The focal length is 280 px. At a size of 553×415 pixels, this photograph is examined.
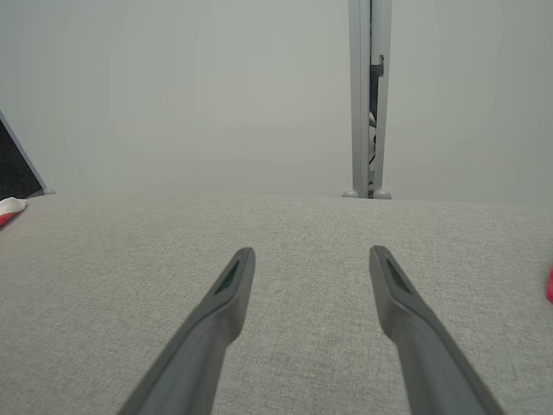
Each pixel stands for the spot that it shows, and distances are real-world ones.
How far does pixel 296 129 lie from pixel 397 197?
0.27m

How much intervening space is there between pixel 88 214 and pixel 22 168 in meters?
1.89

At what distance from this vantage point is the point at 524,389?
0.400ft

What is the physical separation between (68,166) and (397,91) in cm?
93.7

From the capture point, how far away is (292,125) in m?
0.62

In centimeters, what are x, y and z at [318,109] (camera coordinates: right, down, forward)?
(8.6, -19.7, 58.4)

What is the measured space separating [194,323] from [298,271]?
162 mm

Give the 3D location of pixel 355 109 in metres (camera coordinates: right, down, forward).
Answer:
(0.155, -0.193, 0.562)

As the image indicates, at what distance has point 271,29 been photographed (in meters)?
0.55

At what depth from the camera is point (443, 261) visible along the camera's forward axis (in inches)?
8.48

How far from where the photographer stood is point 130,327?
20.5cm

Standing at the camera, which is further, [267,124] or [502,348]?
[267,124]

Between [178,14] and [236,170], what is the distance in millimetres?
323

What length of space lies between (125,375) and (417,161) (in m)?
0.59

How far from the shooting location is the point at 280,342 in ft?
0.57

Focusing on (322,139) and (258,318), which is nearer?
(258,318)

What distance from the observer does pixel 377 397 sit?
0.13 m

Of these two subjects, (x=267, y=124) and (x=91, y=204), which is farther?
(x=267, y=124)

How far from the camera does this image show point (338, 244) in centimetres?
25.7

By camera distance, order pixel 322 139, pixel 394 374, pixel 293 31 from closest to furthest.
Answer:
pixel 394 374 → pixel 293 31 → pixel 322 139

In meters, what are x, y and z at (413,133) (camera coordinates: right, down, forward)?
(0.272, -0.148, 0.550)

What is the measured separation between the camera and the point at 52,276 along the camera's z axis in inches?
10.95

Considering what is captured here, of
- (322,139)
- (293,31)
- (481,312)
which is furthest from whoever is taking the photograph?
(322,139)
